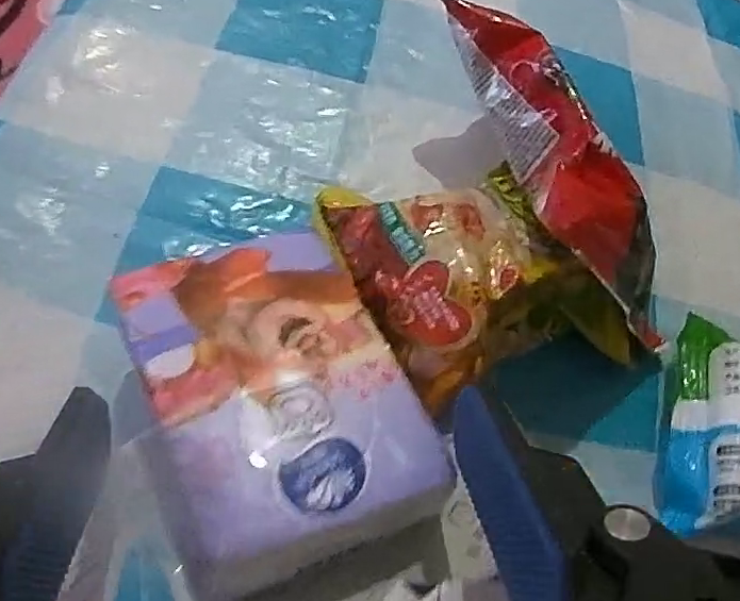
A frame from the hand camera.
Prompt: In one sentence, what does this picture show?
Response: A robot gripper's jaws are positioned around a purple plastic-wrapped pack on a checked tablecloth, with several colourful packets nearby.

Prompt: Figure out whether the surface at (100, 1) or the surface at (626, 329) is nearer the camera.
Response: the surface at (626, 329)

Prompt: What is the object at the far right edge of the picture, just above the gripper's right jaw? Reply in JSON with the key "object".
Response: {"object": "green, white and blue plastic packet"}

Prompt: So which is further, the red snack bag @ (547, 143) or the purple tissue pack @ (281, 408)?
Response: the red snack bag

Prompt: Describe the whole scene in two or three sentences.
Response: A shiny blue and white checked tablecloth covers the surface, and a purple pack with a printed picture lies on it between two dark gripper jaws. Behind the pack are a yellow and red packet and a crumpled red one leaning against it. A green, white and blue packet is partly visible at the right edge.

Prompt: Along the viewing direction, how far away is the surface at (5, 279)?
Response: about 16.6 centimetres

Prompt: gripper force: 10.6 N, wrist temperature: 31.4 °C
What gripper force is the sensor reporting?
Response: 10.6 N

